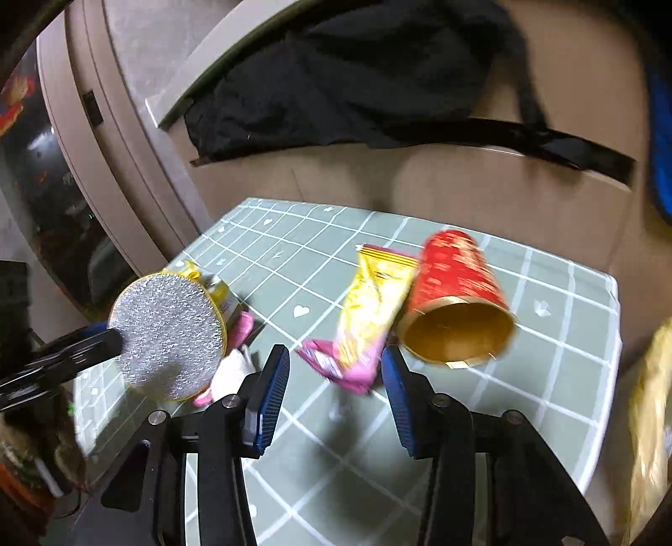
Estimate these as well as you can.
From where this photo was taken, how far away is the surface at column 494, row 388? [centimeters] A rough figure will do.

14 cm.

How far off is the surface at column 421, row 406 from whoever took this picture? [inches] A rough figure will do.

3 in.

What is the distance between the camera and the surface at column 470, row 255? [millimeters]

156 mm.

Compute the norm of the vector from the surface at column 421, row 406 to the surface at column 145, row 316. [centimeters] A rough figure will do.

21 cm.

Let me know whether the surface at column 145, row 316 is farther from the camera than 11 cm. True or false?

True.

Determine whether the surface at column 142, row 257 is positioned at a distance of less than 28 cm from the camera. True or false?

False.

